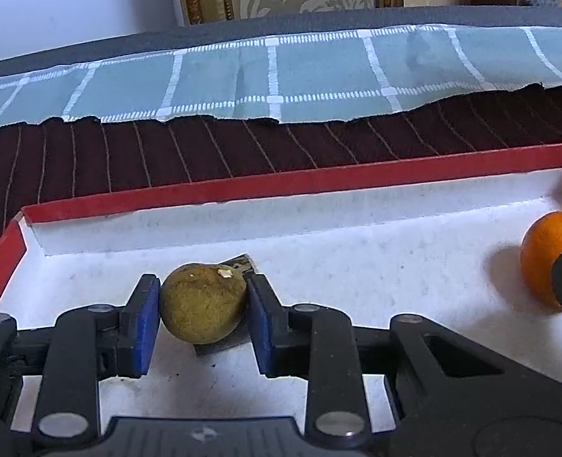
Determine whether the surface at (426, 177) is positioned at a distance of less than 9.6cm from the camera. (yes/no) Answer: No.
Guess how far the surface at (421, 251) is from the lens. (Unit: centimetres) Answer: 22cm.
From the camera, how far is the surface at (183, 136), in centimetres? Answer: 31cm.
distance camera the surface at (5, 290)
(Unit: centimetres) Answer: 19cm.
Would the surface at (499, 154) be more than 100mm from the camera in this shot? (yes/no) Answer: Yes.
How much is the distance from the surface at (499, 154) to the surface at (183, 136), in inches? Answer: 8in.
